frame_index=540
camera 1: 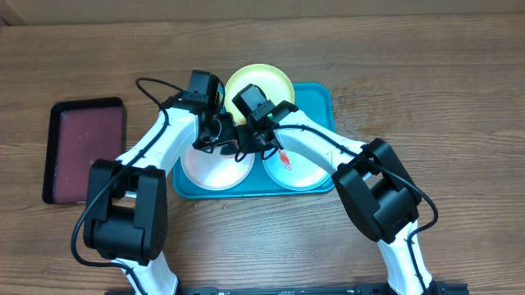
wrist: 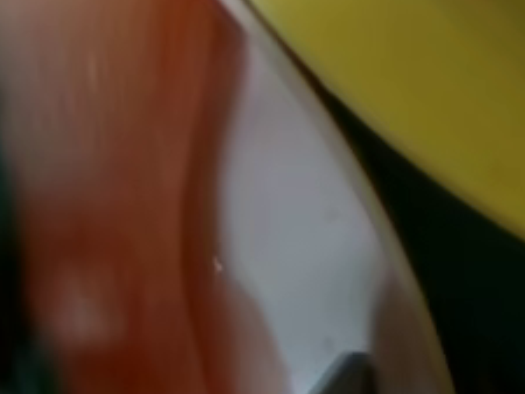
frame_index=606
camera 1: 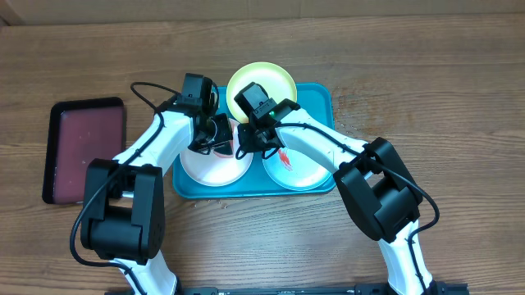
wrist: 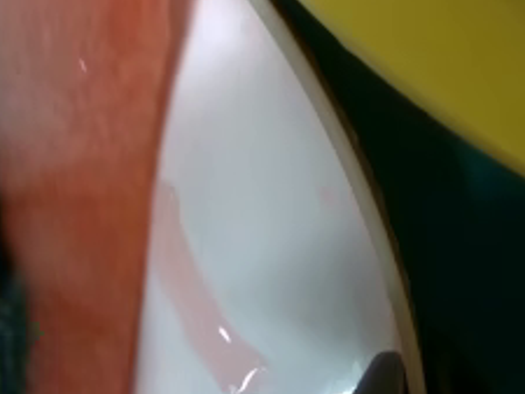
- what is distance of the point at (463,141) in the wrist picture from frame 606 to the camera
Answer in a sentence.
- From where the picture was taken, the point at (463,141) in the wrist picture from frame 606 is about 9.2 centimetres away.
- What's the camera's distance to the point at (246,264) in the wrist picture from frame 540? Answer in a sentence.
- Relative to the camera, the point at (246,264) in the wrist picture from frame 540 sits at a depth of 10.9 centimetres.
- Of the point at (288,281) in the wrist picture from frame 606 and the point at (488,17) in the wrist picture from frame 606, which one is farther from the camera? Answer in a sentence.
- Looking at the point at (488,17) in the wrist picture from frame 606 and the point at (288,281) in the wrist picture from frame 606, the one further back is the point at (288,281) in the wrist picture from frame 606.
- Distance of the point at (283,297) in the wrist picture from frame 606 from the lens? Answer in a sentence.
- From the lens, the point at (283,297) in the wrist picture from frame 606 is about 10.4 centimetres away.
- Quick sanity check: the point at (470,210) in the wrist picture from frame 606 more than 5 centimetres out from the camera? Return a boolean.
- true
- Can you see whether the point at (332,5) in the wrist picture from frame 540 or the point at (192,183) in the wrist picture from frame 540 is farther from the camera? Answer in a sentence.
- Between the point at (332,5) in the wrist picture from frame 540 and the point at (192,183) in the wrist picture from frame 540, the object deeper in the scene is the point at (192,183) in the wrist picture from frame 540.
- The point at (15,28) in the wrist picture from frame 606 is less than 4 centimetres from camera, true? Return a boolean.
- false
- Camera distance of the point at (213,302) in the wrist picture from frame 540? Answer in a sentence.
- Seen from the camera, the point at (213,302) in the wrist picture from frame 540 lies at a depth of 11.3 centimetres.
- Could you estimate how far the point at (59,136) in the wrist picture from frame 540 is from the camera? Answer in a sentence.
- The estimated depth of the point at (59,136) in the wrist picture from frame 540 from the camera is 11.8 centimetres.
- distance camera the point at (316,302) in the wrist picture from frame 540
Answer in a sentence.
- The estimated depth of the point at (316,302) in the wrist picture from frame 540 from the camera is 10.4 centimetres.
